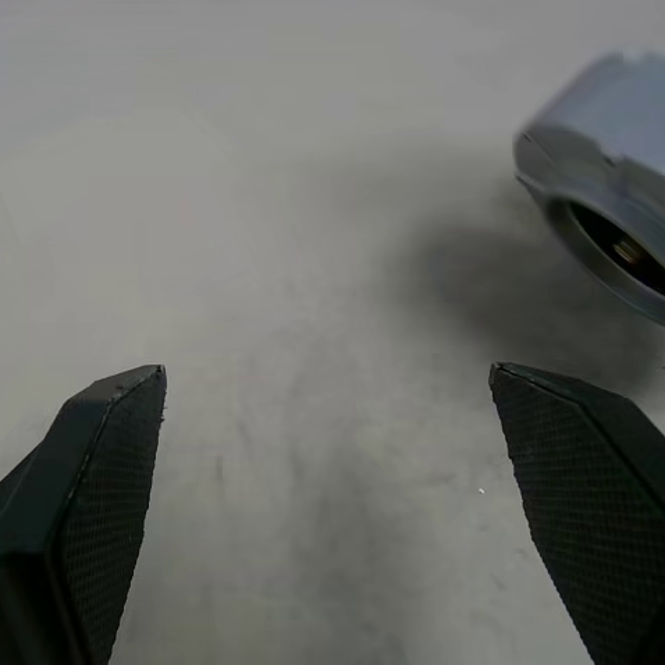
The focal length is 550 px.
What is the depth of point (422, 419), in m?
0.169
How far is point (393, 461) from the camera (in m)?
0.162
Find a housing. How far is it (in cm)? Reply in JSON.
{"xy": [622, 170], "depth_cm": 11.8}
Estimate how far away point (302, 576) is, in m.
0.145
